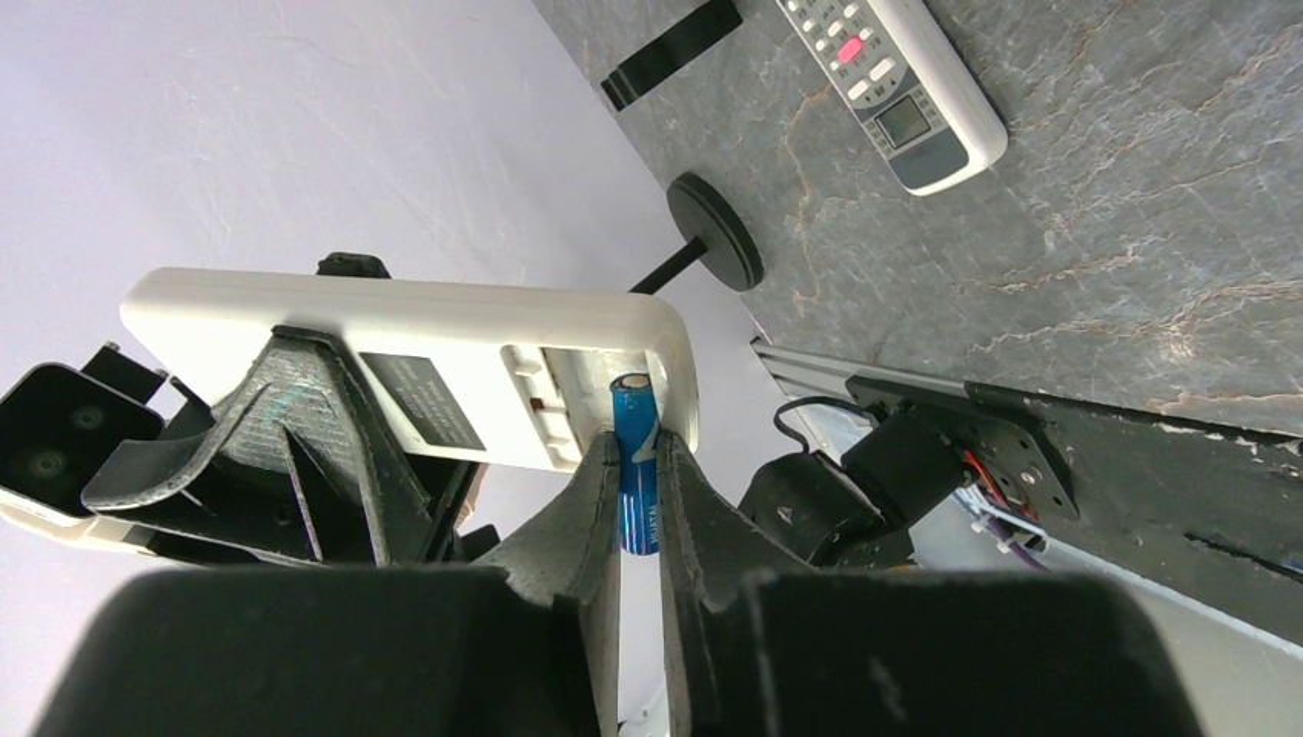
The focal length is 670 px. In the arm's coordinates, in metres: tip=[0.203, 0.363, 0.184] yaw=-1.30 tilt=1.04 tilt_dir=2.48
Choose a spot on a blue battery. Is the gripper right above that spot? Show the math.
Blue battery: pixel (630, 387)
Where the gripper would land: (1206, 31)
Offset right in the image ≈ -0.010 m
Offset up in the image ≈ 0.023 m (measured in the arm's xy plane; from this camera angle, the point appears below the landing spot)
Image right, in the arm's axes = (cos(yaw), sin(yaw)) = (cos(-1.30), sin(-1.30)) = (0.267, -0.964)
Image up, in the arm's axes = (-sin(yaw), cos(yaw)) = (0.964, 0.267)
Move = offset right × image right + offset up × image up = -0.010 × (0.267, -0.964) + 0.023 × (0.964, 0.267) = (0.020, 0.016) m
Target = tip + move = (0.203, 0.363) + (0.020, 0.016) = (0.223, 0.379) m
Length of the move = √(0.020² + 0.016²) = 0.026 m
Lined up (within 0.02 m)? 0.026 ≥ 0.02, so no
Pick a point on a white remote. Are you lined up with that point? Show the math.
White remote: pixel (875, 39)
Where the gripper would land: (1206, 31)
Offset right in the image ≈ -0.071 m
Offset up in the image ≈ -0.068 m
Image right, in the arm's axes = (cos(yaw), sin(yaw)) = (cos(-1.30), sin(-1.30)) = (0.267, -0.964)
Image up, in the arm's axes = (-sin(yaw), cos(yaw)) = (0.964, 0.267)
Move = offset right × image right + offset up × image up = -0.071 × (0.267, -0.964) + (-0.068) × (0.964, 0.267) = (-0.085, 0.050) m
Target = tip + move = (0.203, 0.363) + (-0.085, 0.050) = (0.118, 0.413) m
Length of the move = √((-0.085)² + 0.050²) = 0.099 m
Lined up (within 0.02 m)? 0.099 ≥ 0.02, so no
